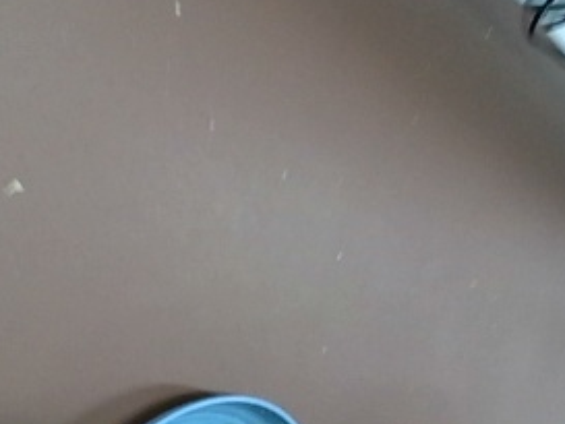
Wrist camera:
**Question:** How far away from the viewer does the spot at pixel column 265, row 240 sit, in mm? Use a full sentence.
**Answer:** The estimated depth of the spot at pixel column 265, row 240 from the camera is 475 millimeters.

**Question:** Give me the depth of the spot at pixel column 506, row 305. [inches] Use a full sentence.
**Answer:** The camera is separated from the spot at pixel column 506, row 305 by 27.4 inches.

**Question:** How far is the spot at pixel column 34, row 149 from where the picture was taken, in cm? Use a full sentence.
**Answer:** The camera sees the spot at pixel column 34, row 149 at a depth of 36.1 centimeters.

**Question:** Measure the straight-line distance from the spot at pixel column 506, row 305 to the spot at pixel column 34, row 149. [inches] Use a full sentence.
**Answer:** From the spot at pixel column 506, row 305 to the spot at pixel column 34, row 149 it is 18.4 inches.

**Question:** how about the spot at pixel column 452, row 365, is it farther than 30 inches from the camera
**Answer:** no

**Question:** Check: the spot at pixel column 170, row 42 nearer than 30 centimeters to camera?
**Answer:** no

